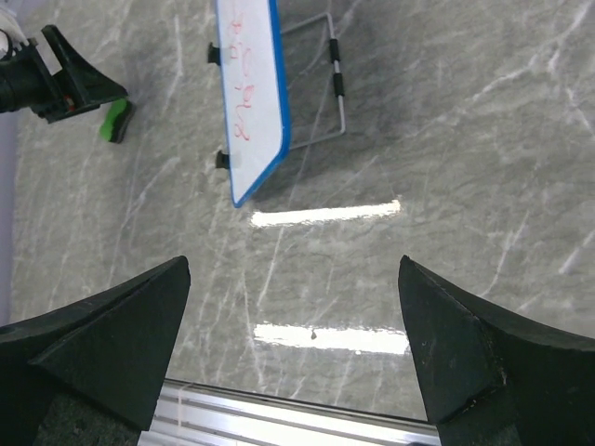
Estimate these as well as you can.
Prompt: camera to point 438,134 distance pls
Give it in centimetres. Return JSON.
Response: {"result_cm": 36.1}

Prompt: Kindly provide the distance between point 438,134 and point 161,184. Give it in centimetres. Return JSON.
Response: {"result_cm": 39.1}

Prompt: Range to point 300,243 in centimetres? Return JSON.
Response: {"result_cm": 42.4}

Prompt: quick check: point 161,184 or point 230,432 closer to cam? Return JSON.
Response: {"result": "point 230,432"}

